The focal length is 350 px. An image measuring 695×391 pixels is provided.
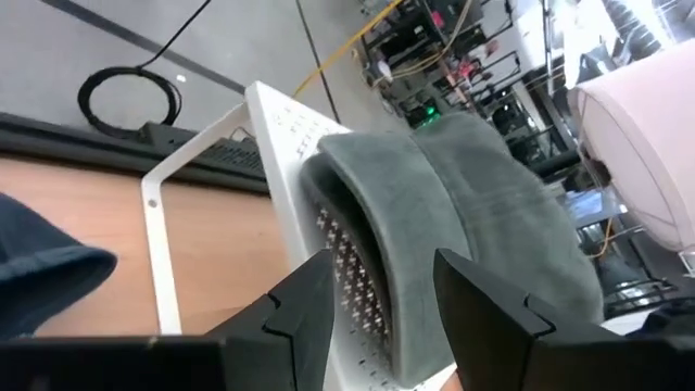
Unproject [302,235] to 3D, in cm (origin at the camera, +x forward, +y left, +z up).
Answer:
(18.6, 2.5, -1.9)

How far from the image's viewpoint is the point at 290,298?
2.85 inches

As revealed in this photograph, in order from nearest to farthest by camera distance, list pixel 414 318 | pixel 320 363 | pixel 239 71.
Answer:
1. pixel 320 363
2. pixel 414 318
3. pixel 239 71

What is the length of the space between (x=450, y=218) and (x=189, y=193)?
0.752 ft

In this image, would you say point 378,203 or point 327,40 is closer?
point 378,203

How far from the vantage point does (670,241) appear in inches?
17.28

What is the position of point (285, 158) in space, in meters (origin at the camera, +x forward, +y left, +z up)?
(0.206, 0.038, 0.024)

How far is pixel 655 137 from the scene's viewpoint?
0.393 metres

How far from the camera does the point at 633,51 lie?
4.125 metres

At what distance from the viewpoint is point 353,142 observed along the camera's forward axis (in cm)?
18.4

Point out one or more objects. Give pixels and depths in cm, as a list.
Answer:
- grey-green hat (489, 206): 19.6 cm

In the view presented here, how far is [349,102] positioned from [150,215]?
10.833 feet

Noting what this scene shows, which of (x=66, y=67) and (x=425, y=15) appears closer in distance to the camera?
(x=66, y=67)

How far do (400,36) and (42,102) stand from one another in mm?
4164

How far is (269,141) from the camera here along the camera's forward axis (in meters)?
0.203

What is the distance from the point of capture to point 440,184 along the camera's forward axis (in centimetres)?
19.7

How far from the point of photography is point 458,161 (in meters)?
0.213

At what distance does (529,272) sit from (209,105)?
186.5cm
